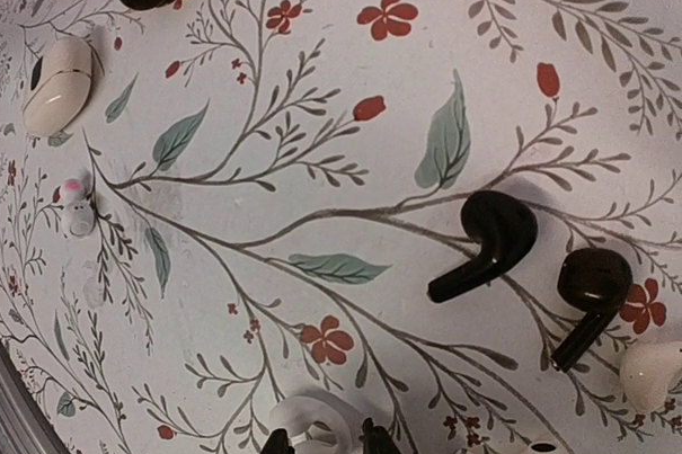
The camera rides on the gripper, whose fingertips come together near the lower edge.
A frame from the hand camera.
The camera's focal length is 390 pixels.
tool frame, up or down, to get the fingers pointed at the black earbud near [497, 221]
up
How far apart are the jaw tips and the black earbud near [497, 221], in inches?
approx. 2.8 in
